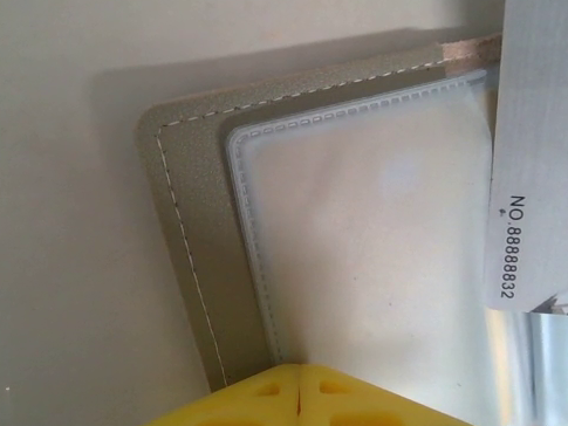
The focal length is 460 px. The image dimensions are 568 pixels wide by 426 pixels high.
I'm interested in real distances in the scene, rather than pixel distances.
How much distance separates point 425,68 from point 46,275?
3.09 inches

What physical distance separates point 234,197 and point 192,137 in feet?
0.041

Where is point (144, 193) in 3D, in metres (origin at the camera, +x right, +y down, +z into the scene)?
(-0.024, -0.003, 0.081)

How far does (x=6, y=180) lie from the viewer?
7.5 cm

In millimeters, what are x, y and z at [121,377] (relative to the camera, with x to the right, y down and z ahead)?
(-31, 31, 87)

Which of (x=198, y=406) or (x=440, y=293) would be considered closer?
(x=198, y=406)

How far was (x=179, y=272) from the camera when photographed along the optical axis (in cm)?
8.5

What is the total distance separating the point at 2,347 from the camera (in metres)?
0.080

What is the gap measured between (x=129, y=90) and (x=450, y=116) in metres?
0.059

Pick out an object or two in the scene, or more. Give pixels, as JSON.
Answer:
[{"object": "clear pocket", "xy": [373, 275]}]

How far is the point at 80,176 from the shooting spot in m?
0.078

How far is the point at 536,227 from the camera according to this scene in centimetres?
9.3

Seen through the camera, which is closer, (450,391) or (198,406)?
(198,406)

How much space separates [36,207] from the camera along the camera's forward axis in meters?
0.077

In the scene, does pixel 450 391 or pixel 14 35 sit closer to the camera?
pixel 14 35

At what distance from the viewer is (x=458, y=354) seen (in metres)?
0.104

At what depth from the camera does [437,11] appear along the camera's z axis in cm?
9.1
